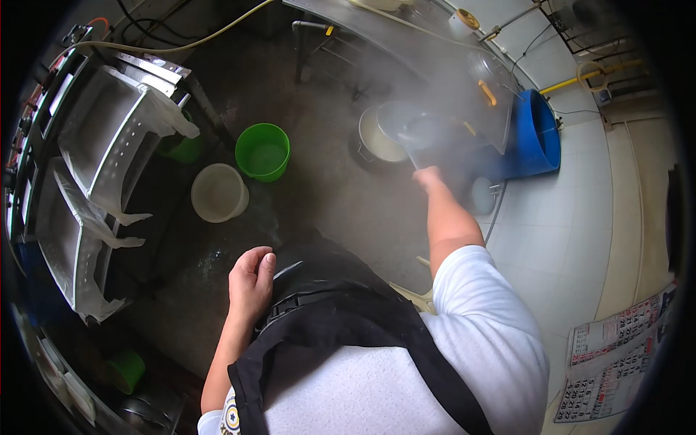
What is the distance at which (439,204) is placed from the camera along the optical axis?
464mm

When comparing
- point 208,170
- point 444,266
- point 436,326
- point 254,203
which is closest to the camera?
point 436,326

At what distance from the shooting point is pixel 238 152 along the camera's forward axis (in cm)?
100.1

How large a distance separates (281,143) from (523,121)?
1351 mm

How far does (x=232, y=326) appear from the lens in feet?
1.018

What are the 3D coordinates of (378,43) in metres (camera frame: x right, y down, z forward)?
(0.143, -0.716, 0.679)

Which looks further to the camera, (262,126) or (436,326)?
(262,126)

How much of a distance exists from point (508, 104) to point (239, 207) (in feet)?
4.983

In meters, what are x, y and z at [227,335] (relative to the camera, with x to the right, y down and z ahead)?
(-0.196, 0.194, 0.307)

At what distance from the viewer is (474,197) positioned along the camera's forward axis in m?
1.358

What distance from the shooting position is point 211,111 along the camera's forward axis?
76.5 cm

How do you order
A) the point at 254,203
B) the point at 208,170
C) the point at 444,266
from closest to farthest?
the point at 444,266 < the point at 208,170 < the point at 254,203

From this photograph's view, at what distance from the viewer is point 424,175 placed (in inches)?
23.53

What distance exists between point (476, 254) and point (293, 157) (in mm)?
1273

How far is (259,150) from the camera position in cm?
105.2

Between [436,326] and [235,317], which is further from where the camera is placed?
[235,317]

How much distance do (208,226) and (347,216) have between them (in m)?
0.884

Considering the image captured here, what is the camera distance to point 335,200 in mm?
1391

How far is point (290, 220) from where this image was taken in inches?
51.68

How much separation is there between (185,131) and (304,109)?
918 mm

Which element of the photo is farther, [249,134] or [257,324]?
[249,134]

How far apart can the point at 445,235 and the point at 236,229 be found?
119.7cm

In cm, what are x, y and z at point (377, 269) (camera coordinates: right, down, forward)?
(23.0, 32.0, 145.3)
